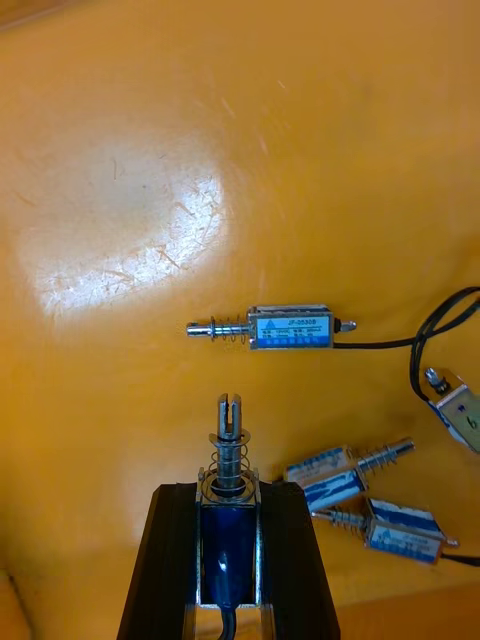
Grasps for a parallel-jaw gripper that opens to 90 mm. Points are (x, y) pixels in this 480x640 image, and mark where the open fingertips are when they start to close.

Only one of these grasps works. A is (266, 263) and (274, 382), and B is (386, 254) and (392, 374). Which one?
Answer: A

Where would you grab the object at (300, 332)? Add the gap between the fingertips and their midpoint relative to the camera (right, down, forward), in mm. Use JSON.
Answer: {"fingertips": [[269, 276], [271, 368]], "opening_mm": 36, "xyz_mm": [15, 5, 151]}

